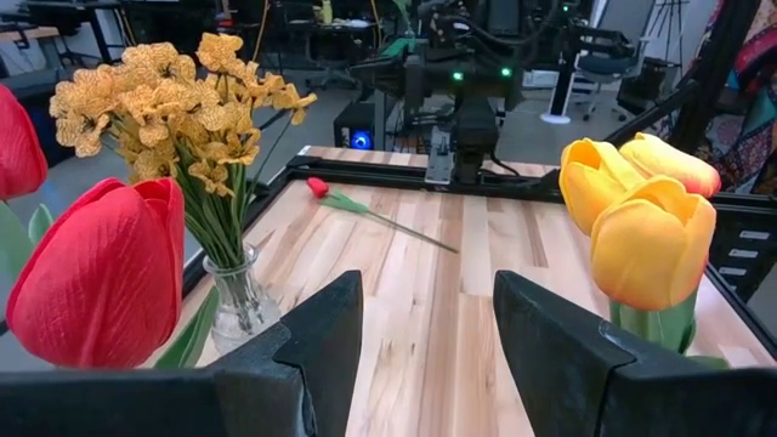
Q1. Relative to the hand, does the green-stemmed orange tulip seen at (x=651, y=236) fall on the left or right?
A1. right

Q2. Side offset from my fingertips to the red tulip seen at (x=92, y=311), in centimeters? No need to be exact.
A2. left 7 cm

